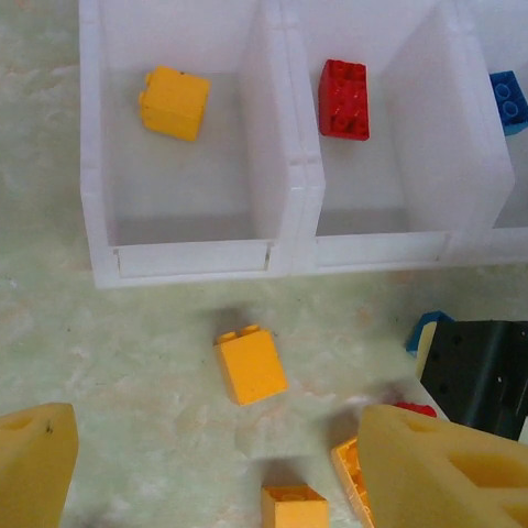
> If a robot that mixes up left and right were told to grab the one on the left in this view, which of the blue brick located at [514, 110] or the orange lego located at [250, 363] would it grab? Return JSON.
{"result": "the blue brick"}
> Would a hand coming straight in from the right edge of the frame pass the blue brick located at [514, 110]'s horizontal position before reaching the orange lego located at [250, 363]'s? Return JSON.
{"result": "yes"}
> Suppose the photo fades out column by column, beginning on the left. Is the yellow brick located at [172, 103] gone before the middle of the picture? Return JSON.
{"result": "yes"}
